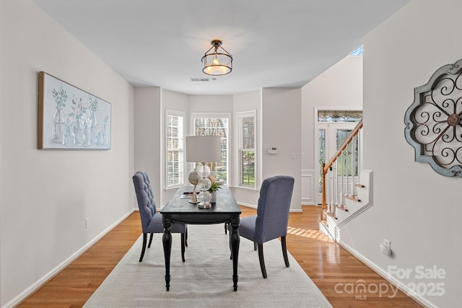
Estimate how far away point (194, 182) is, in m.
2.559
